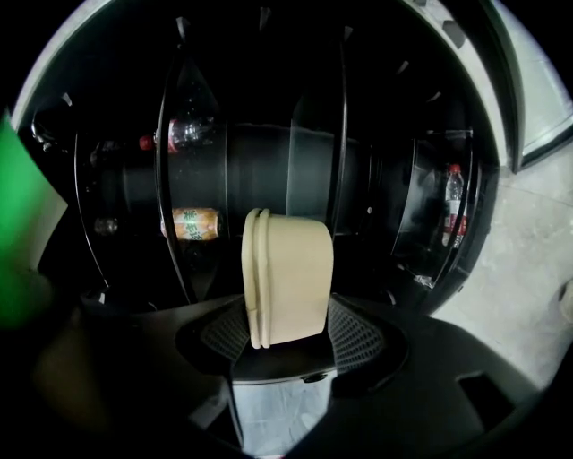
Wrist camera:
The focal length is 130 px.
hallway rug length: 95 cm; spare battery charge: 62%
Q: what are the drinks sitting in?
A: a black unit with dividers
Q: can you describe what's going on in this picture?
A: a gripper is holding a beige, box-like container in front of a dark unit split up by dividers. there are a few drinks in it, including an orange can and bottles with red caps. a pale floor shows on the right, and there's a green blur on the left.
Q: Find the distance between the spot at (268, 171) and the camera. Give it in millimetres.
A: 304
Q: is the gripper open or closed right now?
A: closed around something
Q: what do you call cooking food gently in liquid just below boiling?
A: simmering
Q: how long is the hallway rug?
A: the hallway rug is 95 cm long.
